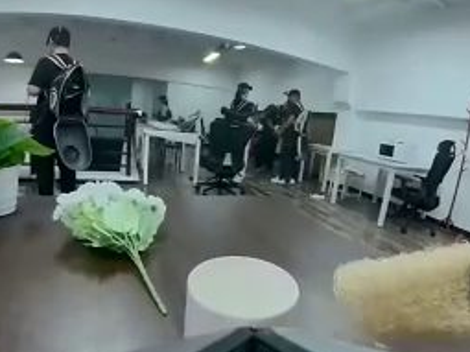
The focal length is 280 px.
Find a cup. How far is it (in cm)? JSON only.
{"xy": [242, 292], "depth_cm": 19.1}
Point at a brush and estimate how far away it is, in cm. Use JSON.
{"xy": [415, 292], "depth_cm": 12.9}
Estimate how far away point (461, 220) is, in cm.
290.3
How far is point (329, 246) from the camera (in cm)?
51.6
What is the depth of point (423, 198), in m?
2.831
